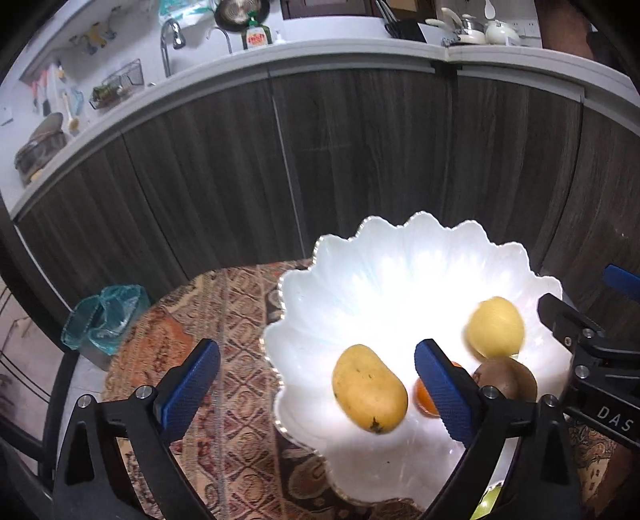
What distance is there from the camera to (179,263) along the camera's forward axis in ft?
2.272

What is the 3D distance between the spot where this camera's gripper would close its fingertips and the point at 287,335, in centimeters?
6.8

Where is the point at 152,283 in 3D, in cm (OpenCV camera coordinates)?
(-58.6, 4.3, 73.1)

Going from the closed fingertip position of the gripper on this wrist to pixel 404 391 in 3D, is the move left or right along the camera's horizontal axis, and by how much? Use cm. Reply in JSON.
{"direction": "right", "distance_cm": 6.4}

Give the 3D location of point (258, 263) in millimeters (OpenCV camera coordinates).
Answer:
(-178, -26, 732)

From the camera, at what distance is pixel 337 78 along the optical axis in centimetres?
41.8

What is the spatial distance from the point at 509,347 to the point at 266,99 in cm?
59.3

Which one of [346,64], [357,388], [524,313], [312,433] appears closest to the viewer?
[312,433]

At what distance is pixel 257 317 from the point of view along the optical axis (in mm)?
272

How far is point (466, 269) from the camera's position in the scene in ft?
0.798

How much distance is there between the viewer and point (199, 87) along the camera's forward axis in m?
0.383

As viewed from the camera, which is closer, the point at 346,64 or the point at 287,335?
the point at 287,335

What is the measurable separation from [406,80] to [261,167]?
418 millimetres

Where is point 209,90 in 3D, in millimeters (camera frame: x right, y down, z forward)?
(-239, -400, 394)

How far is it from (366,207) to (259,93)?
407 mm

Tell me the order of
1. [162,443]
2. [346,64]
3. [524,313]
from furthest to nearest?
1. [346,64]
2. [524,313]
3. [162,443]

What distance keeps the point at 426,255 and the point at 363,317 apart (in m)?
0.102

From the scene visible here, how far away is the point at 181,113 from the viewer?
0.414 meters

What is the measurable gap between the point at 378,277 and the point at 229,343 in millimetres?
179

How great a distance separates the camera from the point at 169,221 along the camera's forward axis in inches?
23.38

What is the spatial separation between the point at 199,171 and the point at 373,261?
0.494m

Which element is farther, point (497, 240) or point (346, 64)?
point (497, 240)

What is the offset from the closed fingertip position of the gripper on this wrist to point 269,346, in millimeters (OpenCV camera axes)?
(-35, 19, 40)

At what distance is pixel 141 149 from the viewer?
44.3cm

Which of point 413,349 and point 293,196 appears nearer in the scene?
point 413,349

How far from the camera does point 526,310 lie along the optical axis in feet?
0.602

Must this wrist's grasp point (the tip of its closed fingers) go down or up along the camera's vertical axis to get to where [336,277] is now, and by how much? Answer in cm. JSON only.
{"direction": "up", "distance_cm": 2.9}
